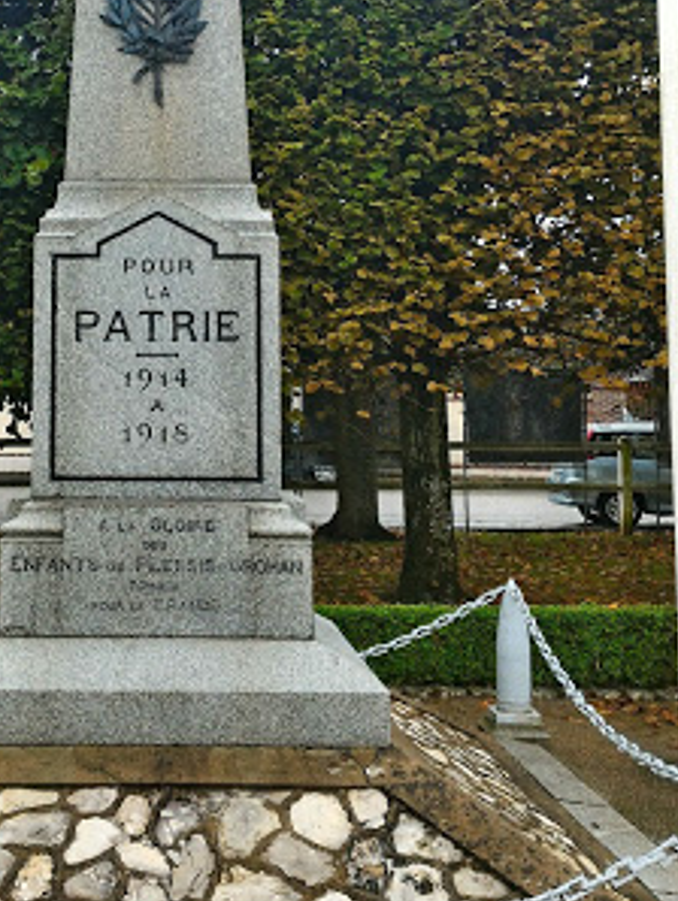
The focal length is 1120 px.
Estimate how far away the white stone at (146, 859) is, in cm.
451.2
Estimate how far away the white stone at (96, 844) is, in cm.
459.0
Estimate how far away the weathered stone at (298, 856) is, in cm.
452.7
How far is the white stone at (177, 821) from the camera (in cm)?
468.4
